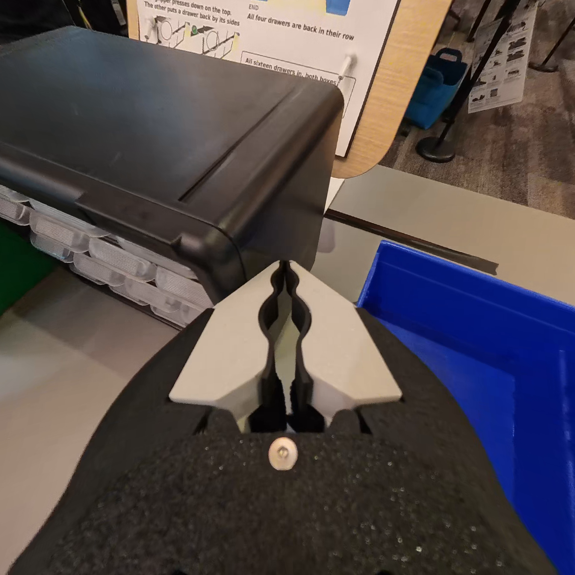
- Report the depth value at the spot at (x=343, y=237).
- 0.377 m.
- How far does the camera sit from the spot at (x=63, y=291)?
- 0.321 m.
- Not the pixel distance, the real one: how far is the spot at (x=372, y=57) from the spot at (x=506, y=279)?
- 0.330 m.
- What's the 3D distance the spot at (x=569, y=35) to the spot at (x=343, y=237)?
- 4.738 m.
